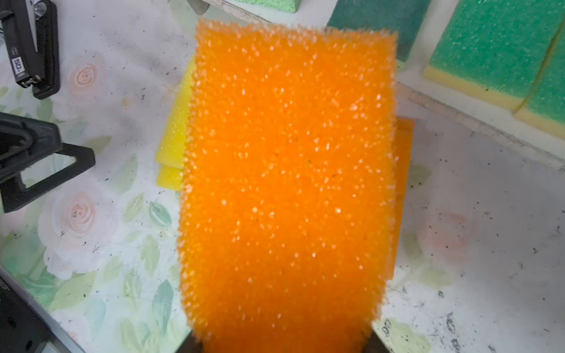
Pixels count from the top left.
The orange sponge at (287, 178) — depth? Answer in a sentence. The z-distance from the camera to the orange sponge at (287, 178) is 84 mm.
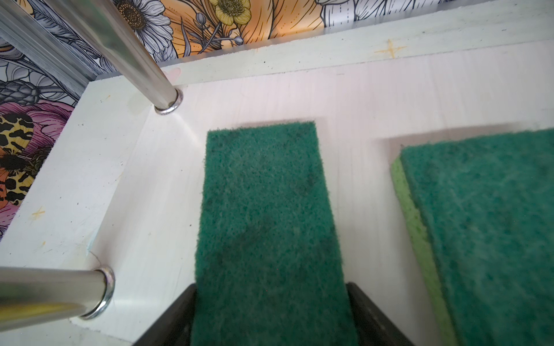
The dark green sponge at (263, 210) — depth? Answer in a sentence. The z-distance from the camera to the dark green sponge at (263, 210) is 98 mm.
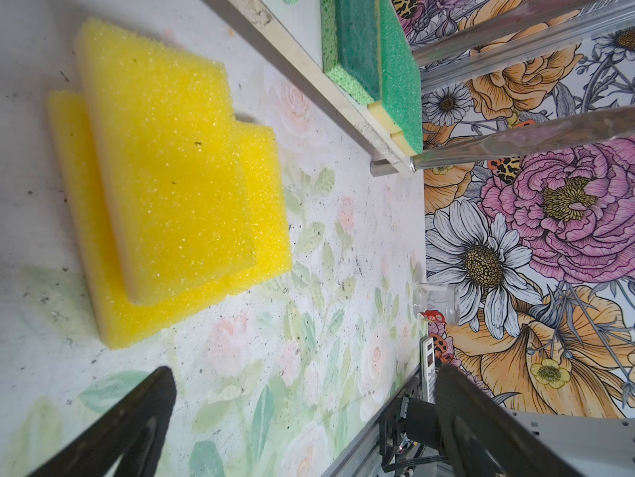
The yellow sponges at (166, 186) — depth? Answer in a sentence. The z-distance from the camera to the yellow sponges at (166, 186) is 125 mm.
